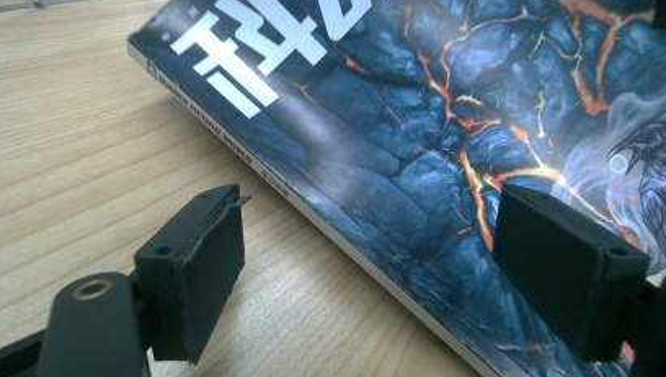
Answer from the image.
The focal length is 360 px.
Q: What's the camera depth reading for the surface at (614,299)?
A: 6.1 centimetres
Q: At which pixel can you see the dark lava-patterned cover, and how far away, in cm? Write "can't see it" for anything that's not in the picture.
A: (441,113), 12.6 centimetres
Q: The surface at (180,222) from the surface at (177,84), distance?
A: 6.0 centimetres
